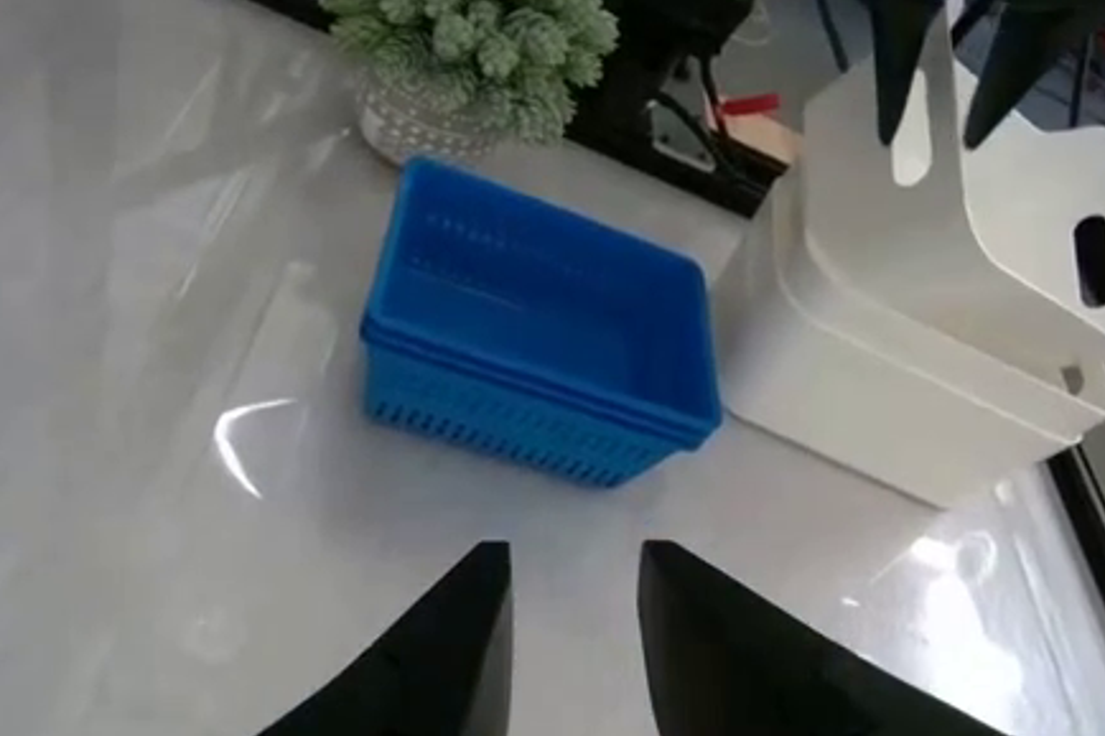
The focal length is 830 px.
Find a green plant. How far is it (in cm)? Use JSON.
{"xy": [490, 52], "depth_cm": 40.2}
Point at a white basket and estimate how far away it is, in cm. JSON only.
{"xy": [846, 378], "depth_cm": 43.5}
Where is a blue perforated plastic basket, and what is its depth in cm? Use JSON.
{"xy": [535, 319], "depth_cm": 43.0}
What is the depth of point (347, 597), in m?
0.313
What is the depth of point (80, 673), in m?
0.263
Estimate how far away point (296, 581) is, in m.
0.309
